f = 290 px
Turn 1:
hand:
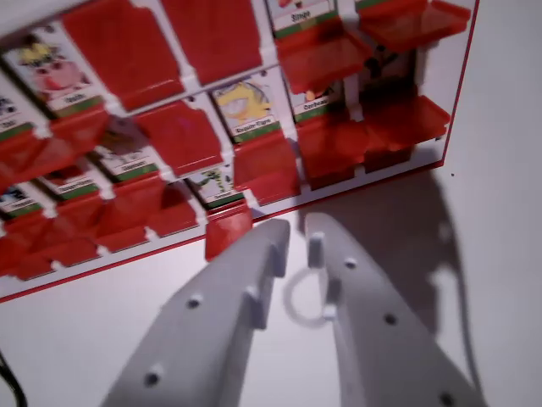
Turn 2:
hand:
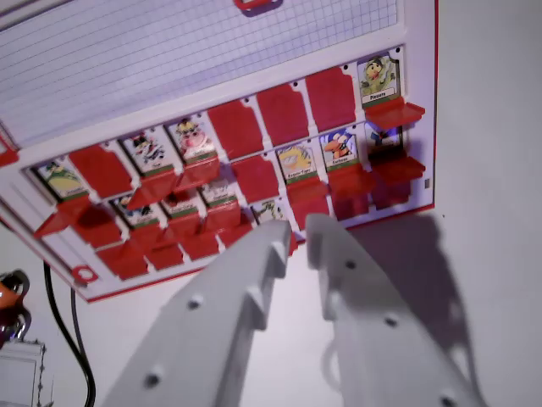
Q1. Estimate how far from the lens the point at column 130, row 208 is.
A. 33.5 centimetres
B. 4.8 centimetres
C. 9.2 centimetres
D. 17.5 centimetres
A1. D.

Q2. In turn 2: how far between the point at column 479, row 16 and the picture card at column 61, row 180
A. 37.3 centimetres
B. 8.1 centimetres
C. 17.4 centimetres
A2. A.

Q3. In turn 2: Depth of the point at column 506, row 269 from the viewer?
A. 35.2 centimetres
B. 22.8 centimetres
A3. B.

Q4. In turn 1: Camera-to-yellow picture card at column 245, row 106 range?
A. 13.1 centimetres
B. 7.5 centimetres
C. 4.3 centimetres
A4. A.

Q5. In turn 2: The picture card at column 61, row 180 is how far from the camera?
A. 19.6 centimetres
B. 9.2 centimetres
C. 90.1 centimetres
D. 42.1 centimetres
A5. A.

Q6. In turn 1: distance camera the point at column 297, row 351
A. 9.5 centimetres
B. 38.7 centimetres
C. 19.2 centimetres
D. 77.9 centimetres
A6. C.

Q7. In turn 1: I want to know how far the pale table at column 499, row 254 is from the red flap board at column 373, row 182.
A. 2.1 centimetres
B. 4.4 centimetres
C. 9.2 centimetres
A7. C.

